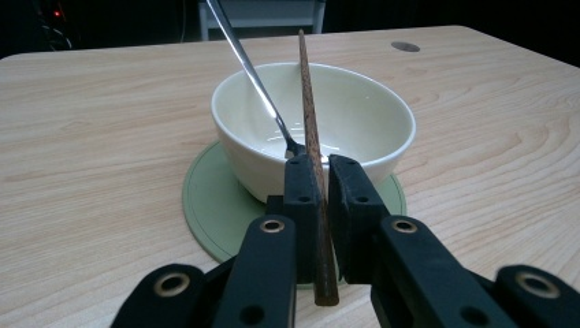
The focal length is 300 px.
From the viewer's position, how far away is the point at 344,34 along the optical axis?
0.522m

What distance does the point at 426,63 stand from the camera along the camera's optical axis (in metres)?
0.451

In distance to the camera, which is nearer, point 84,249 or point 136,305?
point 136,305

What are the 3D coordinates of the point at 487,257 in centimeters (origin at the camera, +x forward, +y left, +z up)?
(19.0, -12.7, -6.0)

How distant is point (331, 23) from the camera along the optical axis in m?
2.089

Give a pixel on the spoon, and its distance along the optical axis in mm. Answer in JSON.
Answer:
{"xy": [255, 75], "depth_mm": 203}

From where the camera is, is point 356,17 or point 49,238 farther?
point 356,17

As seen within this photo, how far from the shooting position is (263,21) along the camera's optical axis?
1687mm

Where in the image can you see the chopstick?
(313,153)

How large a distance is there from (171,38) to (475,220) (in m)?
1.655

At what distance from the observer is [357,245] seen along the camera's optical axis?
7.7cm

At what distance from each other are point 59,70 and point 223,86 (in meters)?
0.260

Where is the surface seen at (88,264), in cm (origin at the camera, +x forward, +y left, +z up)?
(16.1, 11.0, -5.5)

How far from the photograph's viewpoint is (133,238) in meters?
0.176

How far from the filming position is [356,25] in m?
2.184

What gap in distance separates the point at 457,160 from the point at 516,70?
32.7cm

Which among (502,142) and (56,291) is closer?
(56,291)

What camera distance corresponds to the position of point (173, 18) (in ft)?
4.742

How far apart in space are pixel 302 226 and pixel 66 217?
0.178 metres
